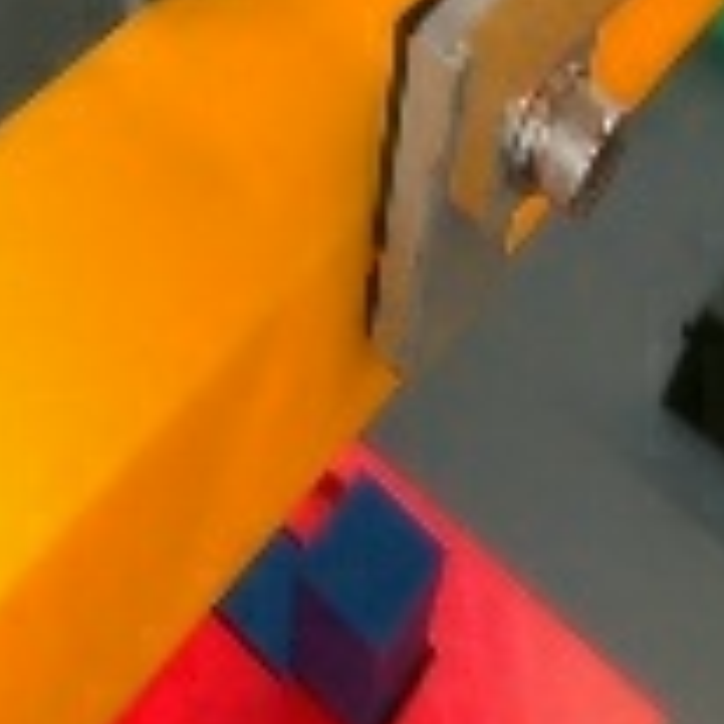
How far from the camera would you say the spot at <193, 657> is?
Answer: The camera is 0.343 m from the spot at <193, 657>.
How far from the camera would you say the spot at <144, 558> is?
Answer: The camera is 0.132 m from the spot at <144, 558>.
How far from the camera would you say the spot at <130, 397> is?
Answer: The camera is 0.126 m from the spot at <130, 397>.
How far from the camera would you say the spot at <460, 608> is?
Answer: The camera is 0.348 m from the spot at <460, 608>.
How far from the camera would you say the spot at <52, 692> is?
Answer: The camera is 0.127 m from the spot at <52, 692>.
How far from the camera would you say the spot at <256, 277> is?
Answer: The camera is 0.136 m from the spot at <256, 277>.
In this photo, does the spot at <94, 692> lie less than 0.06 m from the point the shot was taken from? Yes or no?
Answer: no
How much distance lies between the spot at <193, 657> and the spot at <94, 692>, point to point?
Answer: approx 0.211 m
